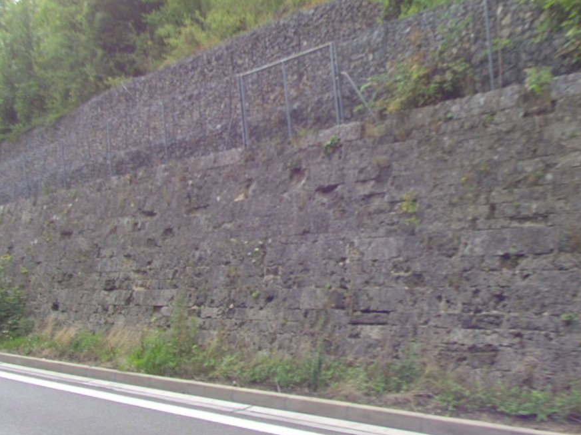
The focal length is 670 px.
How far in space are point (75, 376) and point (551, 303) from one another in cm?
836

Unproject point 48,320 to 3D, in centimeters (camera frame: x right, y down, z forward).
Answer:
(-548, 230, 1535)

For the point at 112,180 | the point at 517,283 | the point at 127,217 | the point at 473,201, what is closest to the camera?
the point at 517,283

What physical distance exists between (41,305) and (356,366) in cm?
993

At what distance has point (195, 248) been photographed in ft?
39.5

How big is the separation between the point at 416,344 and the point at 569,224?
2236 mm

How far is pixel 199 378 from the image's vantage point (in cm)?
992

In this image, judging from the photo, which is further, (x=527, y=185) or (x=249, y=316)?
(x=249, y=316)

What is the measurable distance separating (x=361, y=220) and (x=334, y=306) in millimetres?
1229

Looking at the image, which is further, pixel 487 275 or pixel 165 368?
pixel 165 368

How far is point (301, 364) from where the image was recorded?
8922mm

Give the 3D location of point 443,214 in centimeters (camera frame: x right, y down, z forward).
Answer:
(195, -3, 838)

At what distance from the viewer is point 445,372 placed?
748 centimetres

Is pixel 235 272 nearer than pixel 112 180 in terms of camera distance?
Yes

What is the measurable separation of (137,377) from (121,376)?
1.38ft

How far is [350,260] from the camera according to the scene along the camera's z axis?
30.5ft

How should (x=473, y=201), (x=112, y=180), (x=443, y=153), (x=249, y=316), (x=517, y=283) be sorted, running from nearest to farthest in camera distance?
(x=517, y=283) → (x=473, y=201) → (x=443, y=153) → (x=249, y=316) → (x=112, y=180)

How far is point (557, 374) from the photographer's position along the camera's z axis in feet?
21.6

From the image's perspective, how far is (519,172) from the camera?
25.5ft

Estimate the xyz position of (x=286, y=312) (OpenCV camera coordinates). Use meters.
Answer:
(-0.05, 1.38, 9.81)

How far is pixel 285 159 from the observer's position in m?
10.9

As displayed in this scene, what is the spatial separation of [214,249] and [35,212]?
332 inches

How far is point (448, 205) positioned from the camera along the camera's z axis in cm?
838
